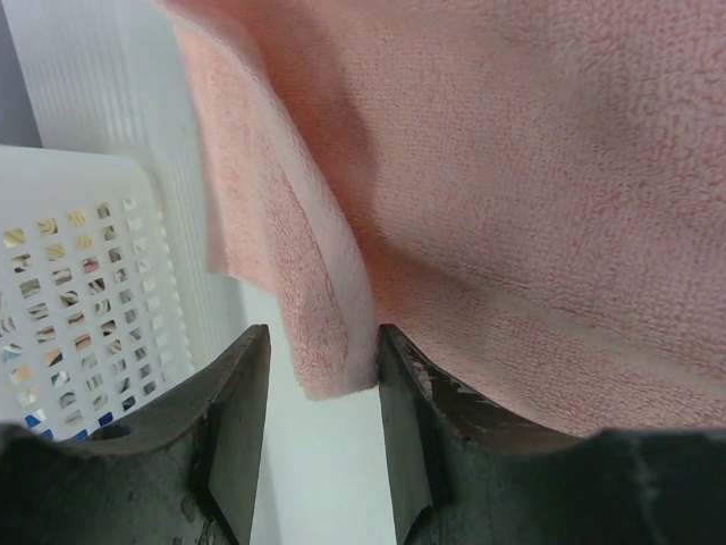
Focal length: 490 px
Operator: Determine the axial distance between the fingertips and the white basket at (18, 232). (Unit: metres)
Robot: 0.057
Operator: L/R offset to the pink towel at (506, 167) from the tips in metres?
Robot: right by 0.049
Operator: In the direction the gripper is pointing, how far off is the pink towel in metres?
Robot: 0.022
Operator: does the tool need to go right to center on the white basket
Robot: no
